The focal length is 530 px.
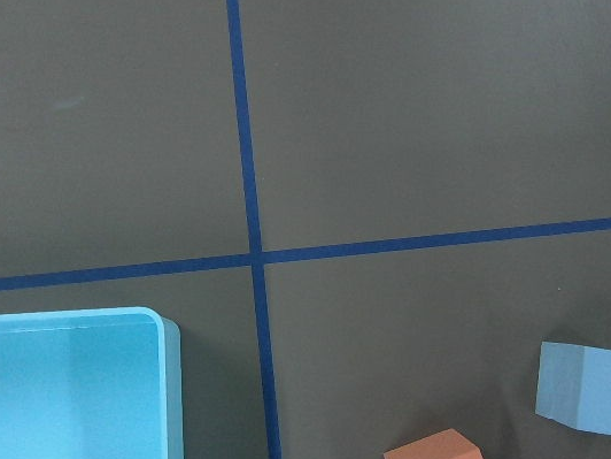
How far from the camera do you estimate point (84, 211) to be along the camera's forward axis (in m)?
0.44

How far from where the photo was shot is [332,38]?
46.9cm

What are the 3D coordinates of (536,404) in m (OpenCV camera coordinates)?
(0.192, 0.145, 0.433)

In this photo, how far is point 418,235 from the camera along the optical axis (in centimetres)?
44.9

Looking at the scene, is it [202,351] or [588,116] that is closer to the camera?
[202,351]

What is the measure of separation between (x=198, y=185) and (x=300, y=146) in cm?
9.2

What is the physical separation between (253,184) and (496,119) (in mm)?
220

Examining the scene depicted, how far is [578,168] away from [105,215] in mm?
405

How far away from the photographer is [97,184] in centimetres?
44.4

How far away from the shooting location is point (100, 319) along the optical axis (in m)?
0.39

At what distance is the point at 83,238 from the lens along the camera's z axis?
0.44 meters

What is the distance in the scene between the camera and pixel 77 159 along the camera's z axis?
1.462ft

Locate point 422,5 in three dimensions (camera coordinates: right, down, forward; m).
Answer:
(0.103, -0.198, 0.476)

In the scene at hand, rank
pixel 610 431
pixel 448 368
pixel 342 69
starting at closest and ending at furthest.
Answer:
pixel 610 431, pixel 448 368, pixel 342 69

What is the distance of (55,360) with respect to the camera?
421 millimetres

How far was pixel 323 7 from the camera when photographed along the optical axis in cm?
47.2

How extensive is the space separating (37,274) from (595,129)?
48.9 cm

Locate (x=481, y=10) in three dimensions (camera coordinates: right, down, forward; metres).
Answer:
(0.157, -0.195, 0.478)

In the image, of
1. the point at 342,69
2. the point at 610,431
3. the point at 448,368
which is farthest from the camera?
the point at 342,69

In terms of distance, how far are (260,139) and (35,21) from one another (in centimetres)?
21.4

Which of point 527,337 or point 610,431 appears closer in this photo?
point 610,431

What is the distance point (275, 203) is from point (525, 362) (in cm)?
24.9
